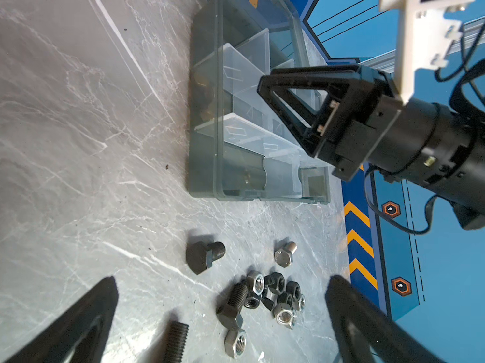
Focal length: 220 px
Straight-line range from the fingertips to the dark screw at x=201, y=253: 10.9 centimeters.
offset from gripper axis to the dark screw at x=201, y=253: Left 1.8 centimeters and down 6.9 centimeters.
